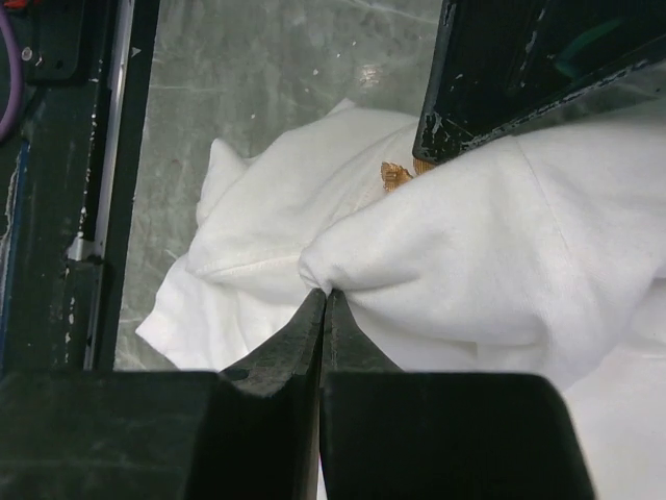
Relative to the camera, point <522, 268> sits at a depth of 0.12 metres.
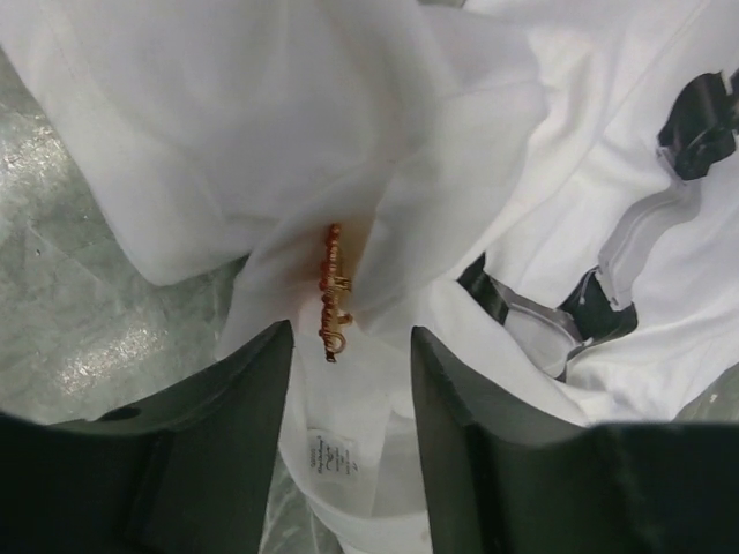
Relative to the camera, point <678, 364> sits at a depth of 0.32 metres.
